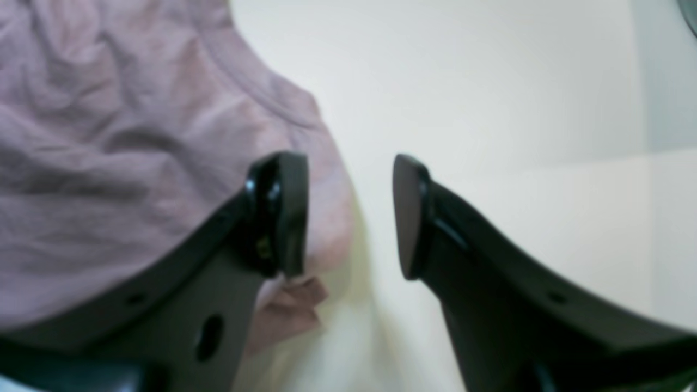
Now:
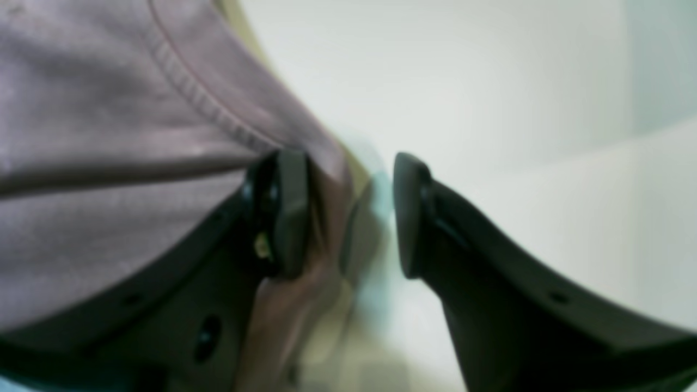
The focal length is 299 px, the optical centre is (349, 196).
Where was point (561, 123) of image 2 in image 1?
[619, 143]
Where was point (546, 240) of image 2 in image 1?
[609, 200]
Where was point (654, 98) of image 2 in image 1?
[669, 138]
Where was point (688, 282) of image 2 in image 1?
[687, 238]
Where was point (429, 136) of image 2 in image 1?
[552, 138]
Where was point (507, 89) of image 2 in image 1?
[591, 121]
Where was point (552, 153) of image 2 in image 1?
[614, 156]
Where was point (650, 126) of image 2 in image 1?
[666, 152]
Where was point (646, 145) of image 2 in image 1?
[664, 161]
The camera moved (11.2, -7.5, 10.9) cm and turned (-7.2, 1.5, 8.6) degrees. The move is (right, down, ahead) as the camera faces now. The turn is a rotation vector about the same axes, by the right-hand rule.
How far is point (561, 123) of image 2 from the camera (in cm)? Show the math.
Match in image 1: (619, 143)
Lens distortion: small
Corrected for the turn = (619, 143) rotated by (7.2, -1.5, -8.6) degrees = (601, 64)
Disparity in y = 64 − 123 = -59 px
Pixels from centre = 64 − 196 = -132 px
Depth = (focal length × move down − pixels from centre × move ahead) ÷ disparity = (299 × (-7.5) − (-132) × 10.9) ÷ (-59) = (-2242.5 − (-1438.8)) ÷ (-59) = -803.7 ÷ (-59) = 13.6 cm
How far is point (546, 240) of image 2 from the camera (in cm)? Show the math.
Match in image 1: (609, 200)
Lens distortion: small
Corrected for the turn = (609, 200) rotated by (7.2, -1.5, -8.6) degrees = (594, 125)
Disparity in y = 125 − 240 = -115 px
Pixels from centre = 125 − 196 = -71 px
Depth = (focal length × move down − pixels from centre × move ahead) ÷ disparity = (299 × (-7.5) − (-71) × 10.9) ÷ (-115) = (-2242.5 − (-773.9)) ÷ (-115) = -1468.6 ÷ (-115) = 12.8 cm
